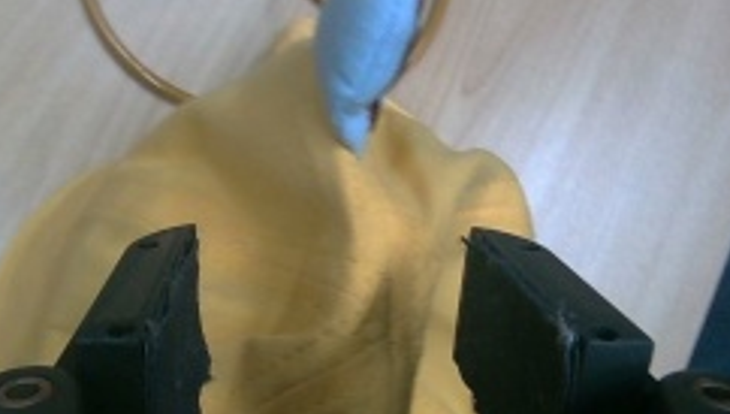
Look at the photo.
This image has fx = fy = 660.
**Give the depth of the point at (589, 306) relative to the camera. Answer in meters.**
It's about 0.084 m away.

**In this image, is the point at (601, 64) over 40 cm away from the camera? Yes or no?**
no

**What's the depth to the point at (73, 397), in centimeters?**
6.5 cm or so.

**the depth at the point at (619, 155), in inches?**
The depth is 11.8 in.

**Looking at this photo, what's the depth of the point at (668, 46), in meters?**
Somewhere near 0.318 m.

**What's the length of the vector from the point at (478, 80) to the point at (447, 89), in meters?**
It comes to 0.014 m.

